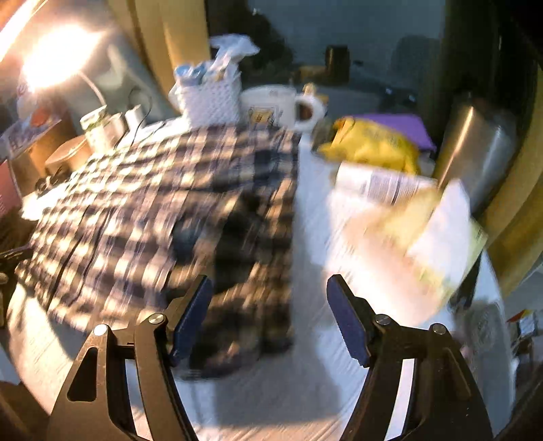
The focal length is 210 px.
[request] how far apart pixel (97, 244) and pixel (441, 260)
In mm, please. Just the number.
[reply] 344
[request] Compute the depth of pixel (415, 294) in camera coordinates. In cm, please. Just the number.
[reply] 11.9
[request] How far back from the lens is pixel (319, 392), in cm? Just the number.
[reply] 11.3
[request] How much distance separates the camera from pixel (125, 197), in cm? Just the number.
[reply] 25.2
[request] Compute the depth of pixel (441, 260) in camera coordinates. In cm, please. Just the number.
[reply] 11.2
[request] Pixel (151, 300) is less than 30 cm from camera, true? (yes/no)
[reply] yes
